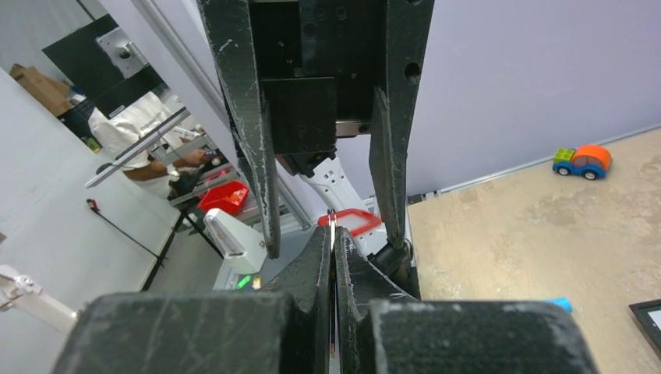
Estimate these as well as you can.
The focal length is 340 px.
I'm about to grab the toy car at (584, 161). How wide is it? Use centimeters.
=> approximately 6.0 centimeters
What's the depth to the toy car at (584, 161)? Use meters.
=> approximately 0.684 meters
